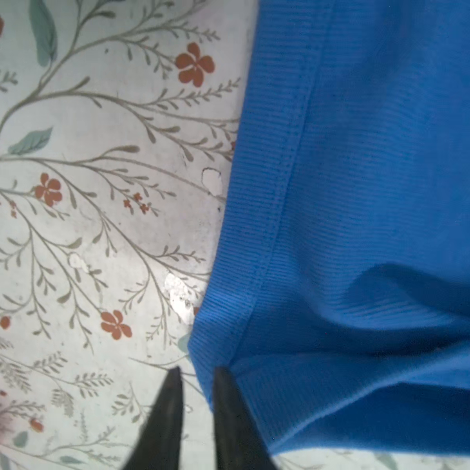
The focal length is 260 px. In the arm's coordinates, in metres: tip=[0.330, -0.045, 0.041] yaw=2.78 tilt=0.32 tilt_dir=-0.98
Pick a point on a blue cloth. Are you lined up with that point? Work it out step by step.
Blue cloth: at (397, 319)
Spot straight below the gripper: (218, 324)
Offset right in the image ≈ 0.072 m
Offset up in the image ≈ 0.016 m
Image right, in the arm's axes = (cos(yaw), sin(yaw)) = (cos(2.78), sin(2.78)) = (-0.935, 0.354)
Image up, in the arm's axes = (-sin(yaw), cos(yaw)) = (-0.354, -0.935)
Move = offset right × image right + offset up × image up = 0.072 × (-0.935, 0.354) + 0.016 × (-0.354, -0.935) = (-0.073, 0.011) m
Target = tip + move = (0.330, -0.045) + (-0.073, 0.011) = (0.257, -0.034) m
Distance to move = √((-0.073)² + 0.011²) = 0.074 m
Lined up (within 0.02 m)? 0.074 ≥ 0.02, so no
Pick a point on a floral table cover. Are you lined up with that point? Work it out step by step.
Floral table cover: at (42, 132)
Spot straight below the gripper: (218, 324)
Offset right in the image ≈ -0.087 m
Offset up in the image ≈ 0.083 m
Image right, in the arm's axes = (cos(yaw), sin(yaw)) = (cos(2.78), sin(2.78)) = (-0.935, 0.354)
Image up, in the arm's axes = (-sin(yaw), cos(yaw)) = (-0.354, -0.935)
Move = offset right × image right + offset up × image up = -0.087 × (-0.935, 0.354) + 0.083 × (-0.354, -0.935) = (0.052, -0.108) m
Target = tip + move = (0.330, -0.045) + (0.052, -0.108) = (0.382, -0.153) m
Distance to move = √(0.052² + (-0.108)²) = 0.120 m
Lined up (within 0.02 m)? 0.120 ≥ 0.02, so no
